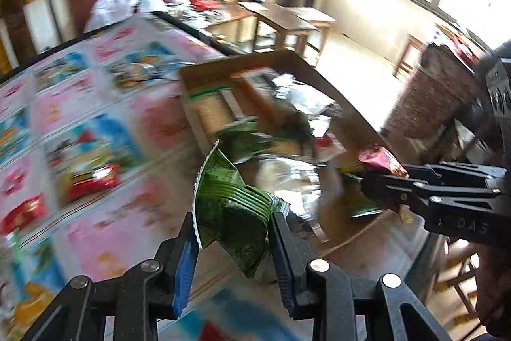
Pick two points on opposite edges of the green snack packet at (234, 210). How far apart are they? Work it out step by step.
Actual size ≈ 3.8 cm
Opposite edges: (195, 185), (266, 230)
Size in pixels = sqrt((266 - 195)^2 + (230 - 185)^2) = 84 px
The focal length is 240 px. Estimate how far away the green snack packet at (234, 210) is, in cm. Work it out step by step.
Distance from the camera = focal length * actual size / size in pixels = 240 * 3.8 / 84 = 10.9 cm
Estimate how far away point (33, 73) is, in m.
0.397
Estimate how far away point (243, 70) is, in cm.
37.1
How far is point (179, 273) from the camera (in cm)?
7.6
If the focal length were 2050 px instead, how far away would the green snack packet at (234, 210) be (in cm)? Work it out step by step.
Distance from the camera = focal length * actual size / size in pixels = 2050 * 3.8 / 84 = 92.7 cm
